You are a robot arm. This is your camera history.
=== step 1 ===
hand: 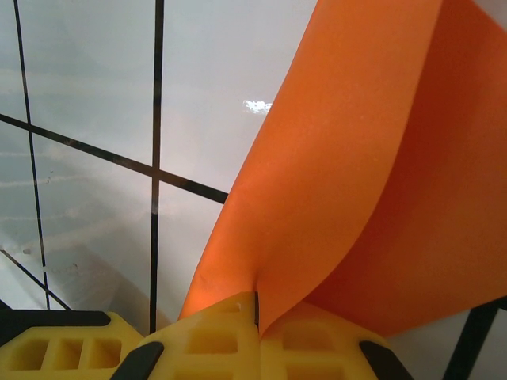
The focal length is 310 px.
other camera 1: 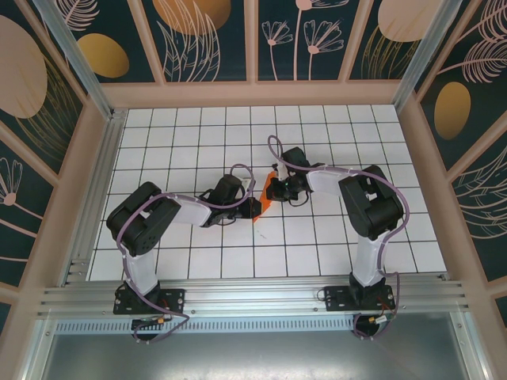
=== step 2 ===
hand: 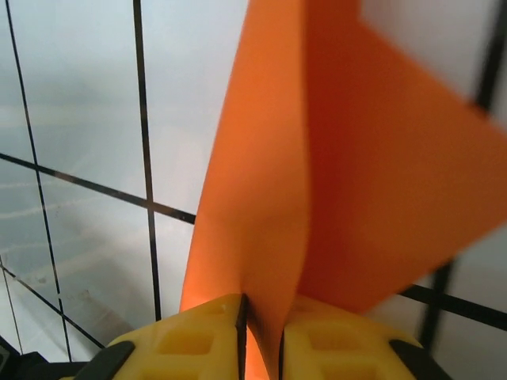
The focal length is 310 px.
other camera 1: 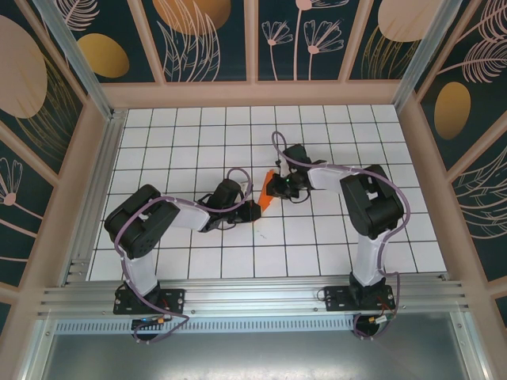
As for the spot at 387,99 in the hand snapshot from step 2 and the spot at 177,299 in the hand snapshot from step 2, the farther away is the spot at 177,299 in the hand snapshot from step 2.
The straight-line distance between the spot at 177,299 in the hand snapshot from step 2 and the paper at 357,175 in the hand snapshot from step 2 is 9.3 centimetres.
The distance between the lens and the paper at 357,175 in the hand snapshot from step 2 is 6.8 centimetres.
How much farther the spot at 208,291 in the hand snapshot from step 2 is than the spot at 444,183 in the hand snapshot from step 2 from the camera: 4.0 centimetres.
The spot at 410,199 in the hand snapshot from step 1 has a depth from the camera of 6.4 centimetres.
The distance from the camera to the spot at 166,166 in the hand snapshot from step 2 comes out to 11.3 centimetres.
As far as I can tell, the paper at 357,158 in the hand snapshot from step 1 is 6.6 centimetres from the camera.
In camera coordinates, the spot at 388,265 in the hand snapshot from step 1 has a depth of 6.9 centimetres.
